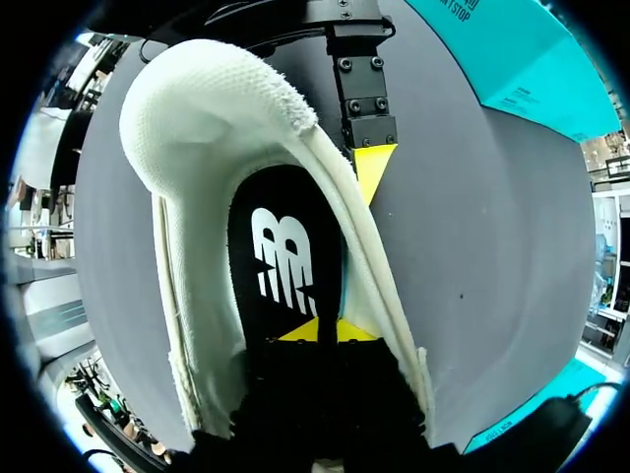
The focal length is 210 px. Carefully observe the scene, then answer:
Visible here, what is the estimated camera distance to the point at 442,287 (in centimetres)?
13.3

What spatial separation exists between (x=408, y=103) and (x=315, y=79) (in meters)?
0.076

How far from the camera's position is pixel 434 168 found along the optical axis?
0.423 ft

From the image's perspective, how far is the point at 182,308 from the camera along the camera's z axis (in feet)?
0.198

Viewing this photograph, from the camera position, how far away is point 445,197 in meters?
0.130

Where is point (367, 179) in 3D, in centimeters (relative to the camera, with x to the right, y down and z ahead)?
(1.8, -3.0, 9.3)

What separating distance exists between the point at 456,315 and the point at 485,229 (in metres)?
0.072

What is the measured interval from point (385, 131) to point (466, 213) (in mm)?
98

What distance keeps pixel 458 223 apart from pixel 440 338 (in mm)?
91

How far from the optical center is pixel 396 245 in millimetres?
133

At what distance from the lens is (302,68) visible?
12.8cm

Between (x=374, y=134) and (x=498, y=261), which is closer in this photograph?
(x=374, y=134)

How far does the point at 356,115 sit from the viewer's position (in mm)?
76

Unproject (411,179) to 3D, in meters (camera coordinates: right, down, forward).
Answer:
(0.057, -0.043, 0.130)

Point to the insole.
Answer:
(282, 261)

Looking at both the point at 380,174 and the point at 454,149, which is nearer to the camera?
the point at 380,174

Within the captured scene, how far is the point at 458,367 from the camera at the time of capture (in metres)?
0.135
